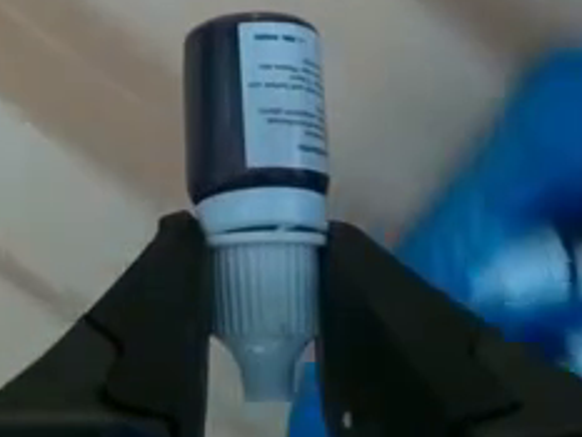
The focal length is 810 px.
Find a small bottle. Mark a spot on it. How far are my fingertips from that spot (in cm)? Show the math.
Where the fingertips would meet: at (264, 256), depth ≈ 10.9 cm
Small bottle: at (253, 63), depth ≈ 10.2 cm
Forward = object depth - fingertip depth = 10.2 - 10.9 = -0.7 cm
Right of the fingertips ≈ -0.2 cm
Down from the fingertips ≈ -2.5 cm
Straight-line distance = sqrt(forward^2 + right^2 + down^2) = sqrt((-0.7)^2 + (-0.2)^2 + (-2.5)^2) = 2.6 cm
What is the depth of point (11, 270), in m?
0.239
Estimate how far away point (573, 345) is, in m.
0.230
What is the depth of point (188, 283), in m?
0.084
